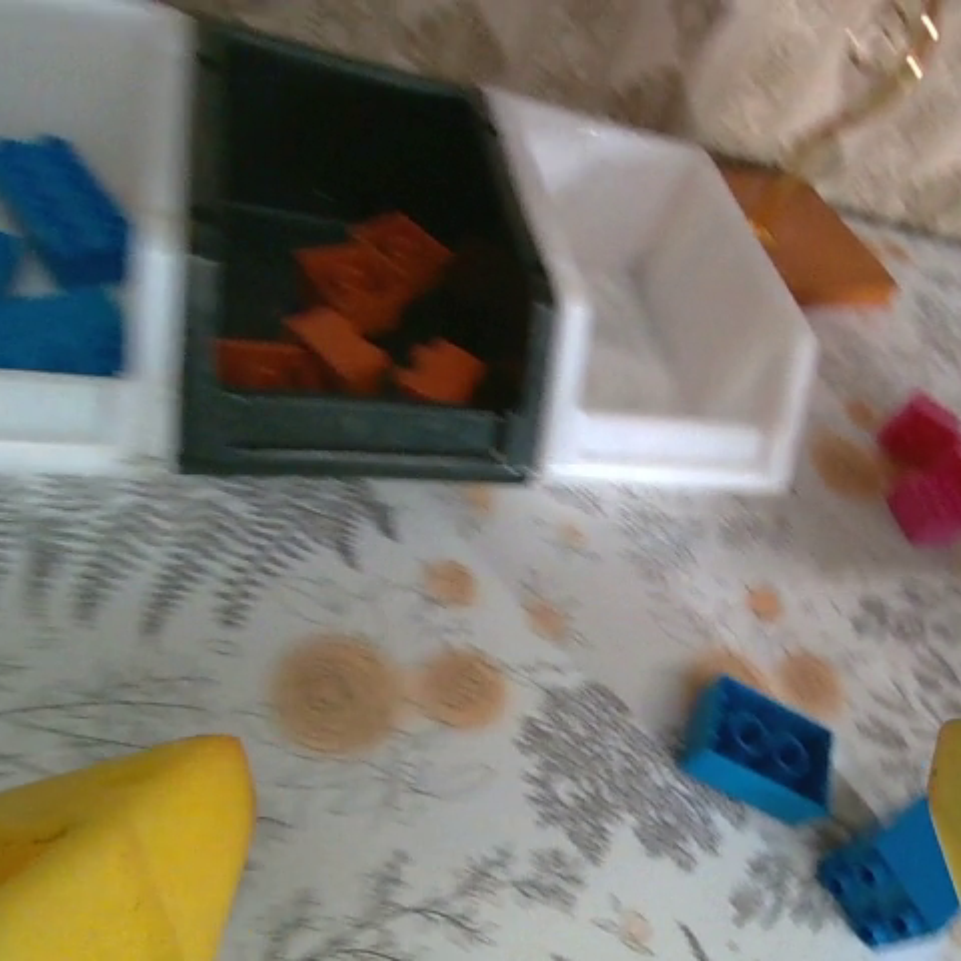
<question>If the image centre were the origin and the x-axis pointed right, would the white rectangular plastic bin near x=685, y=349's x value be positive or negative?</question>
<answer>positive</answer>
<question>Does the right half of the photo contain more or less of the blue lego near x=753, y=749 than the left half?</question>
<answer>more</answer>
